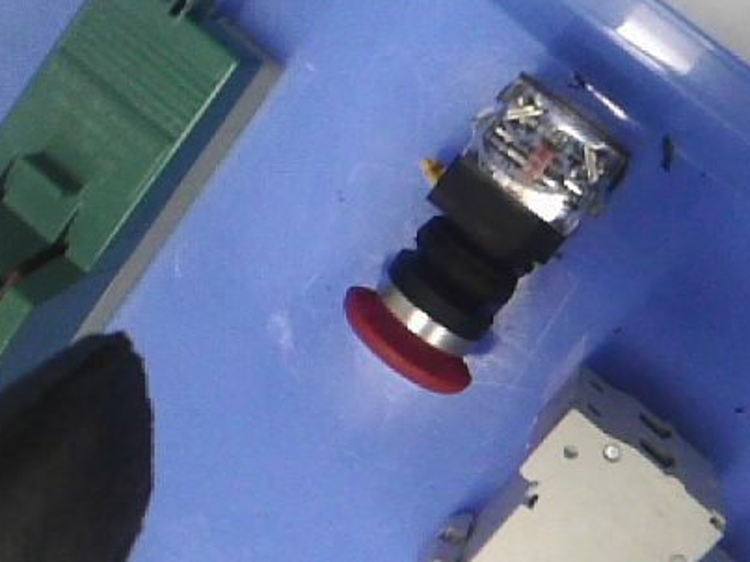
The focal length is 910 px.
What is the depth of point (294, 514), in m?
0.262
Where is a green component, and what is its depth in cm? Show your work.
Pixel: (2, 261)
Edges: (6, 118), (143, 232)
Apparent size = √((143 - 6)² + (232 - 118)²) = 178 px
Physical size ≈ 4.4 cm
Depth = focal length × physical size / apparent size = 910 × 4.4 / 178 = 22.5 cm
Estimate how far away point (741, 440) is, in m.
0.236
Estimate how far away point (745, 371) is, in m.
0.234
